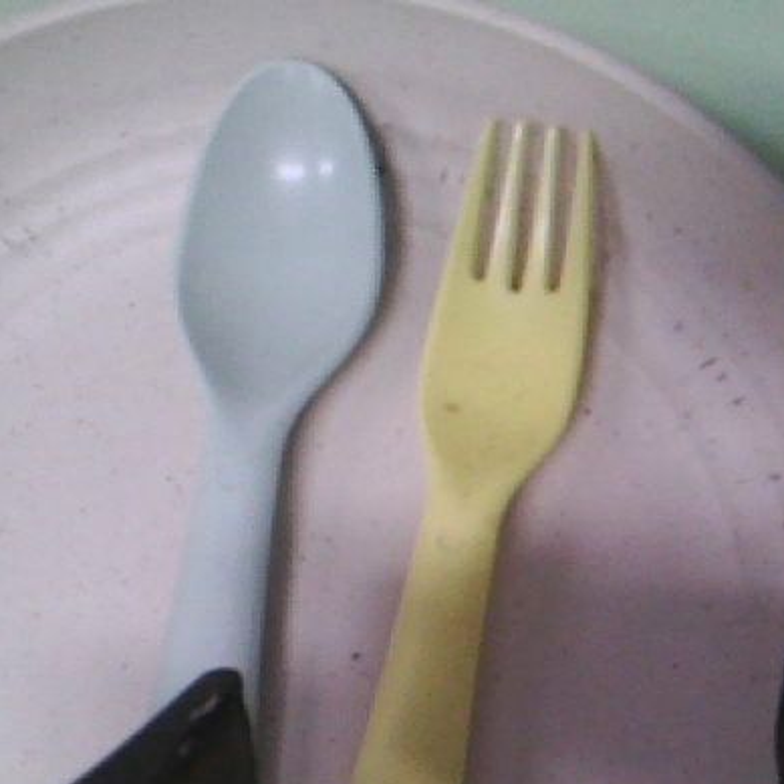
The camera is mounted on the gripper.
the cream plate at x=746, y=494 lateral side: right
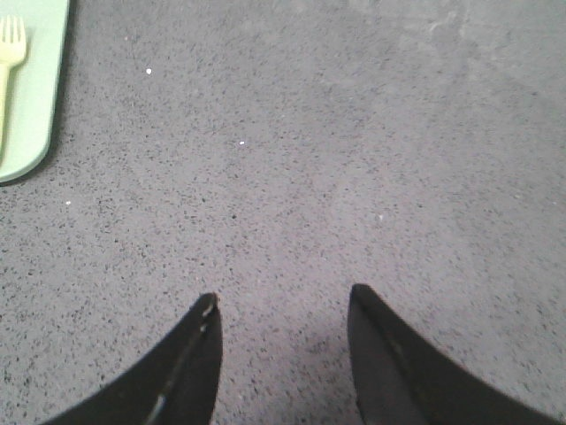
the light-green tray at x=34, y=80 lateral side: left
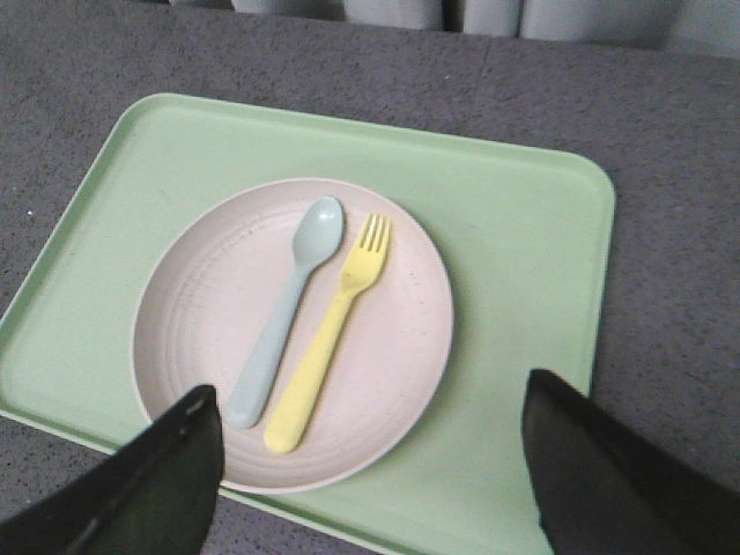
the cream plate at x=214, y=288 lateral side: left
